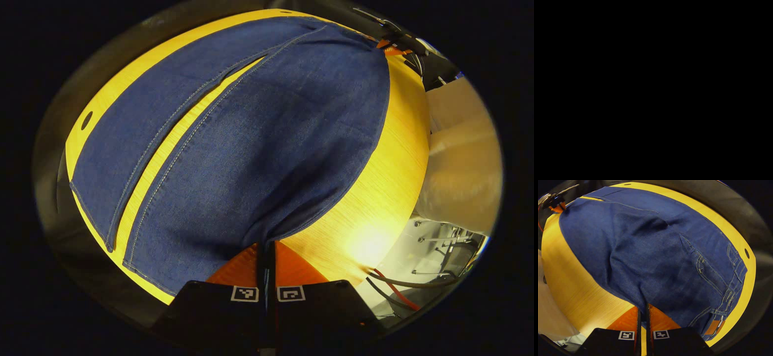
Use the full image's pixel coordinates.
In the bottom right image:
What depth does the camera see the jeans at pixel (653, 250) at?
roughly 171mm
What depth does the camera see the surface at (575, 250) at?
roughly 149mm
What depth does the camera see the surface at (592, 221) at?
roughly 172mm
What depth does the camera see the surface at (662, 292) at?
roughly 149mm
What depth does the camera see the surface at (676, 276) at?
roughly 164mm
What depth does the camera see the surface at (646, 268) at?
roughly 158mm
